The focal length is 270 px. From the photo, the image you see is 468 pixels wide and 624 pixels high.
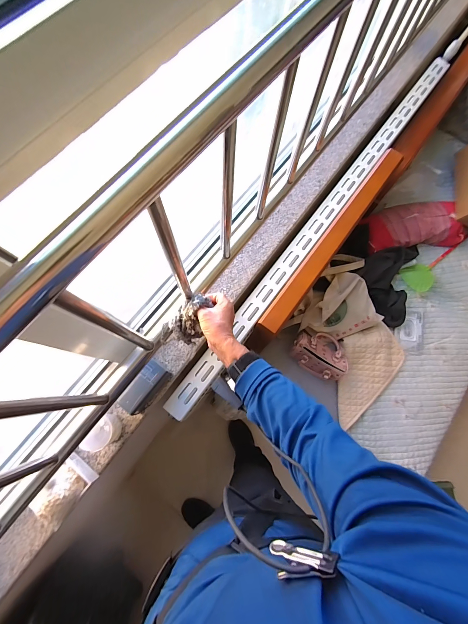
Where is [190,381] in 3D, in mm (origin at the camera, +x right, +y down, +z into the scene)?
(-115, 182, 714)

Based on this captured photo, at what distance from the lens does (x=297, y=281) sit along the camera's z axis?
0.740 m

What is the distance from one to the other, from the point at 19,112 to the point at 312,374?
99.7 centimetres

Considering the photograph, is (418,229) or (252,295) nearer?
(252,295)

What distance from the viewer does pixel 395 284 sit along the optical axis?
110.3cm

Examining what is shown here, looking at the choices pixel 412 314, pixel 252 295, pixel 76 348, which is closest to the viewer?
pixel 76 348

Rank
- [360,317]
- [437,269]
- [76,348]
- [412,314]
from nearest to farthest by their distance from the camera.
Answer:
1. [76,348]
2. [360,317]
3. [412,314]
4. [437,269]

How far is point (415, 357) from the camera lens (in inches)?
42.24

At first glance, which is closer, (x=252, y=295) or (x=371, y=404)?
(x=252, y=295)

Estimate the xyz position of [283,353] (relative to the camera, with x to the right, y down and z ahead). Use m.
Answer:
(0.188, 0.157, 1.023)

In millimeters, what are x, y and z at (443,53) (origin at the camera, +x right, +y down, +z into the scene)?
(857, -1058, 1113)

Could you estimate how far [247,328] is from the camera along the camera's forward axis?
29.73 inches

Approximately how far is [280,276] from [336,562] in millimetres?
668

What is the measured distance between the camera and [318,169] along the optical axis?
0.878m

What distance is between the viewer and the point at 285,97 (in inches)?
14.83

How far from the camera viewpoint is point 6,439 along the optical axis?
0.700 meters

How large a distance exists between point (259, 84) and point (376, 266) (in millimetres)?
929

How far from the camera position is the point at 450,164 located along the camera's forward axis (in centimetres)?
128.5

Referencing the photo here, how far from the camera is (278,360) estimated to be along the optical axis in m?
1.028

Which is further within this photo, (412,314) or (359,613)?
(412,314)

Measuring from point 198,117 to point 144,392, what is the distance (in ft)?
1.778

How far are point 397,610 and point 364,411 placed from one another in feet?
3.086

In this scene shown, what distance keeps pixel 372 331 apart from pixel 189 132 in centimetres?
99.3
